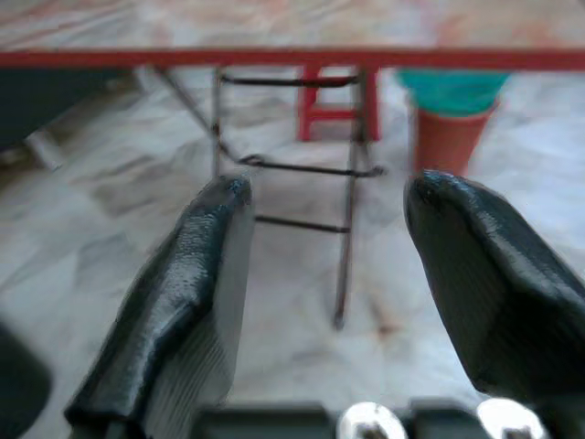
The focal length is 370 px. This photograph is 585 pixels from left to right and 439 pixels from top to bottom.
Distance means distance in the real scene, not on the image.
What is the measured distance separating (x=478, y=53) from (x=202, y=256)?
0.886 feet

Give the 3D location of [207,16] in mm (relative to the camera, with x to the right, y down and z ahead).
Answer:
(-85, -206, 387)

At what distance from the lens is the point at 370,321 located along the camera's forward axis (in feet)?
2.840

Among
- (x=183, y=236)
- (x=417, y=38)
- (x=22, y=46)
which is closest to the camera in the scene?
(x=183, y=236)

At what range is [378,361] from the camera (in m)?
0.801

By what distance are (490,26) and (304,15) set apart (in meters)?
0.159

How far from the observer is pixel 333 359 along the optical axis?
2.671 feet

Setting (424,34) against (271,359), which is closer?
(424,34)

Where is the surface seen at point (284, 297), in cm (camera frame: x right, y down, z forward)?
(-1.3, 20.5, 93.6)

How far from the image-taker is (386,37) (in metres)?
0.283

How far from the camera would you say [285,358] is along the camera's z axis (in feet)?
2.715

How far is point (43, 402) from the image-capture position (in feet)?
2.727

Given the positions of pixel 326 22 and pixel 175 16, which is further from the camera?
pixel 175 16

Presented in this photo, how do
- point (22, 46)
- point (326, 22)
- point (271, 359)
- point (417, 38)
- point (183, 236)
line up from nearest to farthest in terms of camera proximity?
point (183, 236), point (417, 38), point (326, 22), point (22, 46), point (271, 359)

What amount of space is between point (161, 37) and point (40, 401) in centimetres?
85.5

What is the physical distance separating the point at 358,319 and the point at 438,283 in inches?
32.60

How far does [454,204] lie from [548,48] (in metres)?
0.246

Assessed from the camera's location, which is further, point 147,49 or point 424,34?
point 147,49

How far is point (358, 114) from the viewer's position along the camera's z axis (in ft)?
2.521

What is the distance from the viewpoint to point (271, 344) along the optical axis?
853 mm

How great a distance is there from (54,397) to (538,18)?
3.548 feet

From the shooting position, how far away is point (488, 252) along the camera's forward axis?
62 millimetres

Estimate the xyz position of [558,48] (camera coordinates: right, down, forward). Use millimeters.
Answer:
(176, -109, 243)
